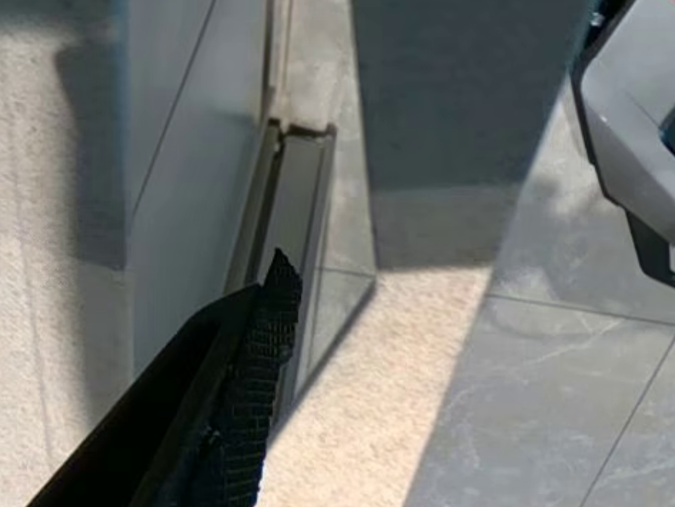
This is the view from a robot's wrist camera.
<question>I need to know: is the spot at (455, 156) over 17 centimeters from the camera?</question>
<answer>nope</answer>
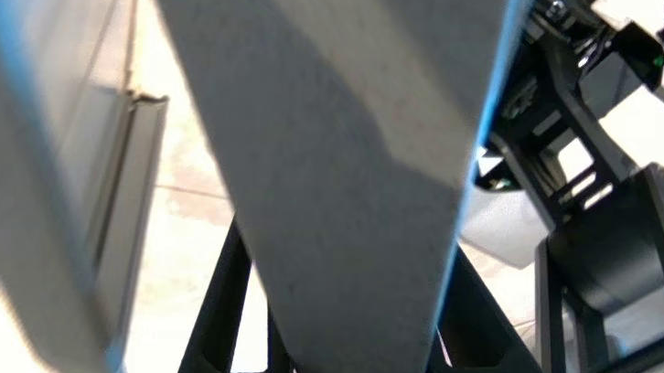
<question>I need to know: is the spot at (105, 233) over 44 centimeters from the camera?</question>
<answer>yep</answer>
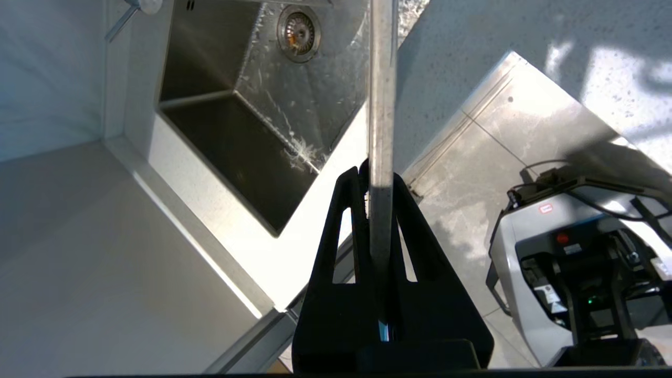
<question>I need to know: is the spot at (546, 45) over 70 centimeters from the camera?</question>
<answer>nope</answer>
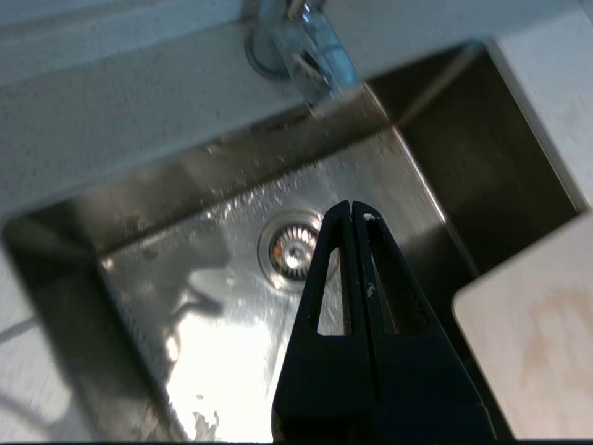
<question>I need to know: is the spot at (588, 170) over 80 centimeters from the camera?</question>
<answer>nope</answer>
